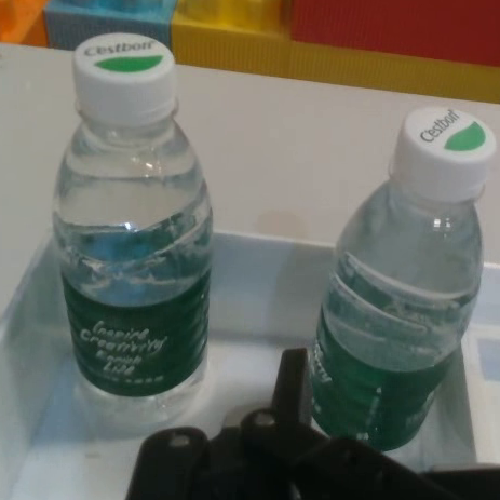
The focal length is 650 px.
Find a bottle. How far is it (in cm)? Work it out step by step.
Position in the image: (401, 295)
Endpoints: (335, 259), (476, 294)
Size in pixels = √((476 - 335)² + (294 - 259)²) = 145 px
Actual size ≈ 5.4 cm
Depth = focal length · actual size / size in pixels = 650 · 5.4 / 145 = 24.2 cm
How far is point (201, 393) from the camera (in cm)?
34.0
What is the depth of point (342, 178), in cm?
49.6
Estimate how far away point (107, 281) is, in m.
0.247
